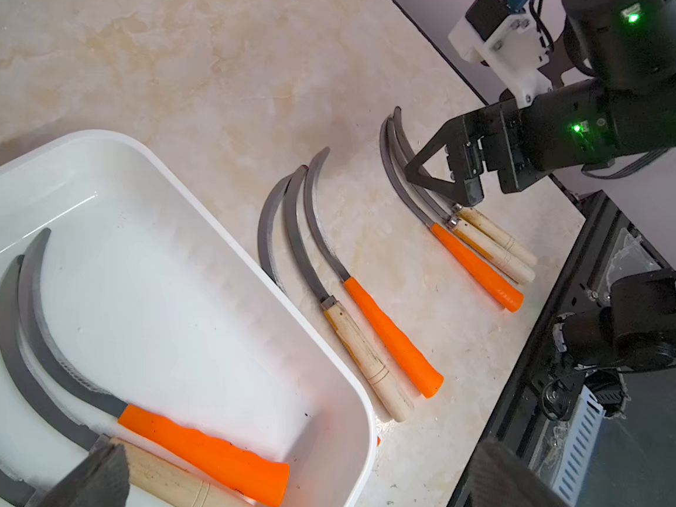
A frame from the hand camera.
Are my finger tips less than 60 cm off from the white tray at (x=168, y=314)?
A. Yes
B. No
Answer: A.
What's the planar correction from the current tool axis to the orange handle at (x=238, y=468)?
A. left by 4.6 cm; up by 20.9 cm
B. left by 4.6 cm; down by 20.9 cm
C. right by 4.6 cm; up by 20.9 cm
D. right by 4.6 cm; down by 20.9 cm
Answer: B.
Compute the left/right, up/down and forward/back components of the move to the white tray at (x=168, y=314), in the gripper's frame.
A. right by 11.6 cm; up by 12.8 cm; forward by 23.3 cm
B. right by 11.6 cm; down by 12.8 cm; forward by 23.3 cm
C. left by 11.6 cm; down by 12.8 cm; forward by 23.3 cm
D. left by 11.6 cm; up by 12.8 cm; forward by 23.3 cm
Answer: C.
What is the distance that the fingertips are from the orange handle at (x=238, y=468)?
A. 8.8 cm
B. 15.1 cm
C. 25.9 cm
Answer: C.
